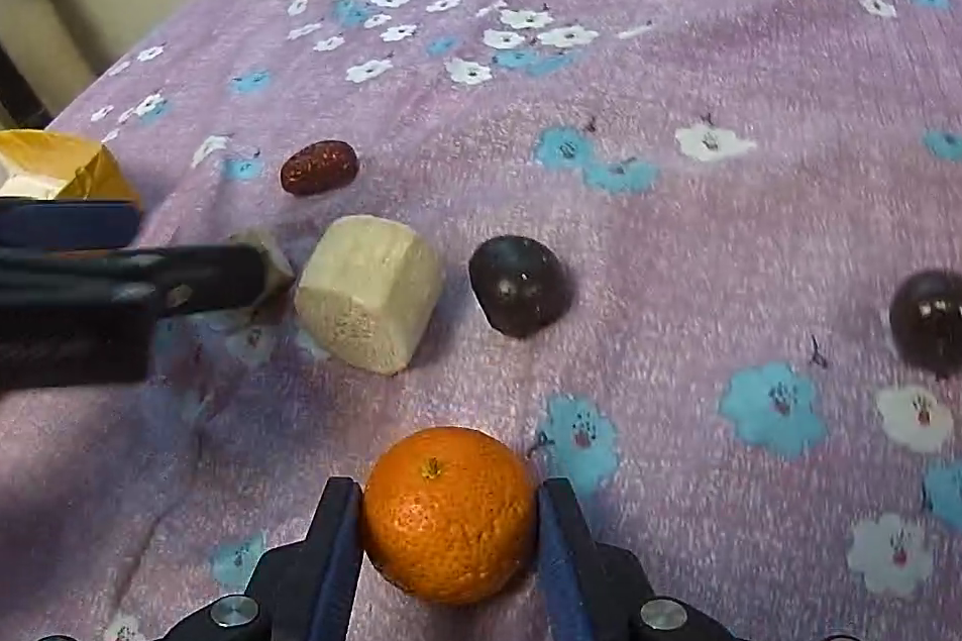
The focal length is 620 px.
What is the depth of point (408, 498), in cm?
10.8
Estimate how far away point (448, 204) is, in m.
0.200
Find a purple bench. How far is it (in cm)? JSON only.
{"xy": [798, 144], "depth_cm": 17.2}
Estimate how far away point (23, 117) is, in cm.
150.6
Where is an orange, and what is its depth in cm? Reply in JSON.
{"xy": [449, 515], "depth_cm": 10.5}
